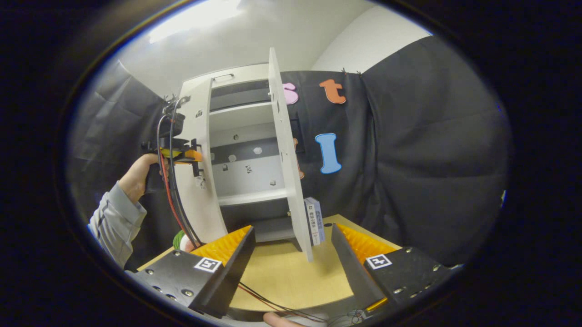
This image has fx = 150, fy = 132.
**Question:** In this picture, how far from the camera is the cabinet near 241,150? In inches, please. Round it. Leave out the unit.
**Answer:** 34

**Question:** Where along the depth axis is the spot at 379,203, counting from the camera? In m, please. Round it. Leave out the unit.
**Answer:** 1.04

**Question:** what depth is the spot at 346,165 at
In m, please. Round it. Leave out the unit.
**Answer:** 1.00

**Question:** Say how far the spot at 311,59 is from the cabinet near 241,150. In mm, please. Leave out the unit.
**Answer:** 2214

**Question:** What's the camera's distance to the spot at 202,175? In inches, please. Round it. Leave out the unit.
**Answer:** 16

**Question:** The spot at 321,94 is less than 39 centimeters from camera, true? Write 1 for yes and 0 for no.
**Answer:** 0

